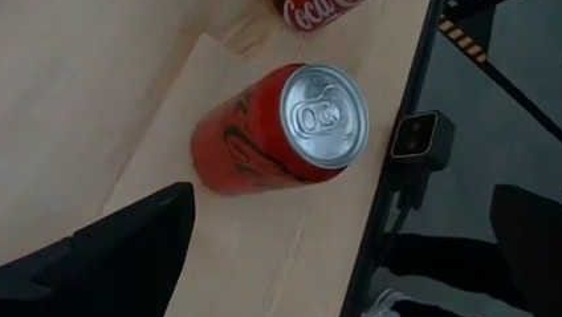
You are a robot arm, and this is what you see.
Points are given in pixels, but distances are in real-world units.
**Find the distance between the point at (126, 195) and the point at (142, 195).**
Approximately 1.0 centimeters.

**Farther one, the point at (526, 72) or the point at (142, 195)?**
The point at (526, 72).

**Answer this for the image: the point at (483, 126) closer to the camera than the point at (391, 216)? (yes/no)**
No.

